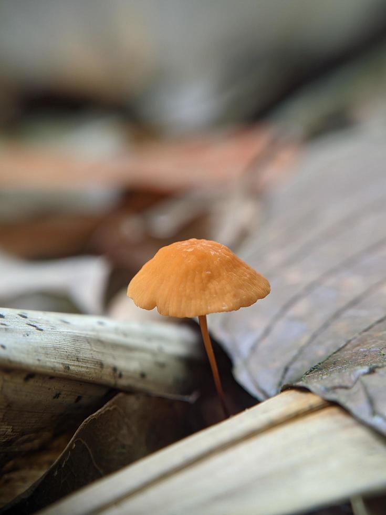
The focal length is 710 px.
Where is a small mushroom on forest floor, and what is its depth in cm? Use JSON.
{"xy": [198, 287], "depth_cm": 7.6}
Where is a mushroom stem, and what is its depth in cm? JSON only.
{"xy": [212, 362], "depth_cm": 8.3}
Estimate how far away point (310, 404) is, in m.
0.070
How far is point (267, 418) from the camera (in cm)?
6.9
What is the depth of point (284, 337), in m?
0.088
